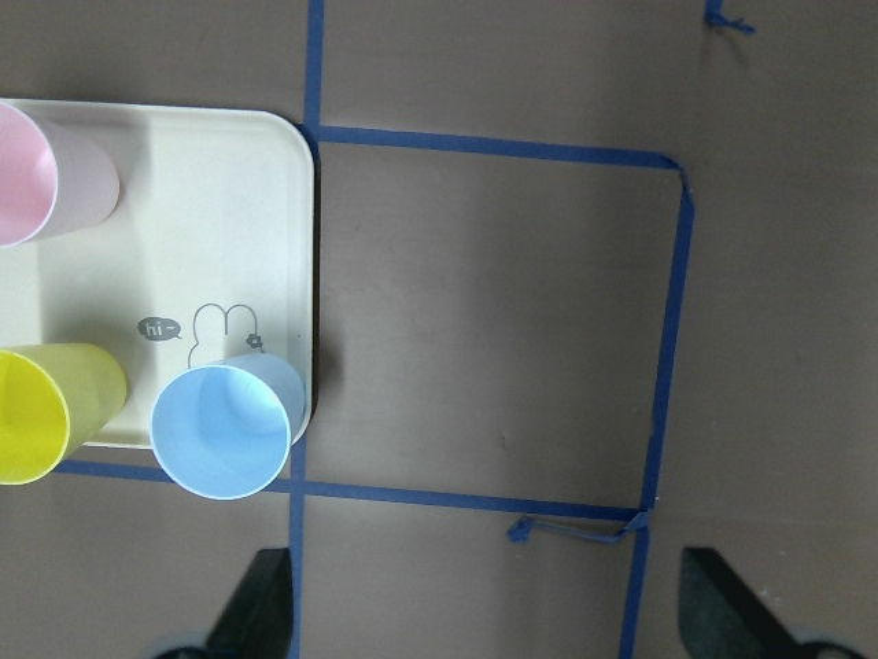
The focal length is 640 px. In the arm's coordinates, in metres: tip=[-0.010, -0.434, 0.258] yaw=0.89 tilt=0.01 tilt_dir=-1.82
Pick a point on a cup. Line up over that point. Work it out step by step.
Cup: pixel (62, 390)
Spot straight below the gripper: (469, 370)
Offset right in the picture ≈ -0.222 m
Offset up in the picture ≈ 0.010 m (as if seen from straight overhead; perspective puts the point's pixel below the landing spot)
Picture right, in the arm's axes = (cos(yaw), sin(yaw)) = (cos(0.89), sin(0.89)) = (0.629, 0.777)
Picture up, in the arm's axes = (-sin(yaw), cos(yaw)) = (-0.777, 0.629)
Move = offset right × picture right + offset up × picture up = -0.222 × (0.629, 0.777) + 0.010 × (-0.777, 0.629) = (-0.147, -0.166) m
Goal = tip + move = (-0.010, -0.434) + (-0.147, -0.166) = (-0.157, -0.600) m
Distance to move = √((-0.147)² + (-0.166)²) = 0.222 m
Lined up before the move (within 0.02 m)? 0.222 ≥ 0.02, so no
